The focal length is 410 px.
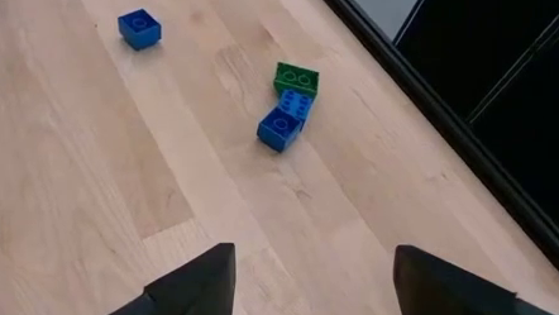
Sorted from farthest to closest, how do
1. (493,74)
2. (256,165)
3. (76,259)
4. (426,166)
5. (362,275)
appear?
1. (493,74)
2. (426,166)
3. (256,165)
4. (362,275)
5. (76,259)

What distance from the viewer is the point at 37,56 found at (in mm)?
413

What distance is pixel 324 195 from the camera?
0.39m

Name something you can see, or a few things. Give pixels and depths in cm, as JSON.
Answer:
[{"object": "blue brick", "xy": [138, 28], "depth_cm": 43.6}]

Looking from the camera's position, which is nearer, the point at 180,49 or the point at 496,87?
the point at 180,49

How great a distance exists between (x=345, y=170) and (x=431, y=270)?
1.084ft

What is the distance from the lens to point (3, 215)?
314mm

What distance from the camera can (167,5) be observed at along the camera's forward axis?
0.50 m

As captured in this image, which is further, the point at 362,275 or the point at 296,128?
the point at 296,128

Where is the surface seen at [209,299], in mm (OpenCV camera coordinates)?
(-13, 26, 75)

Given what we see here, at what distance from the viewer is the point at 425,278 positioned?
0.287ft

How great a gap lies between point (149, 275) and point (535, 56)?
1.40 meters

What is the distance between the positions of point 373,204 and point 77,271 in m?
0.27

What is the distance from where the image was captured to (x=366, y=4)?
2215 millimetres

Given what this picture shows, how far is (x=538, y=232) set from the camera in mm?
411

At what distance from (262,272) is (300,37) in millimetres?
311

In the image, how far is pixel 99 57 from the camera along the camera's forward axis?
0.43m

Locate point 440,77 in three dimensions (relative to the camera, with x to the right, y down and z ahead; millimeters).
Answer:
(651, -319, 1670)
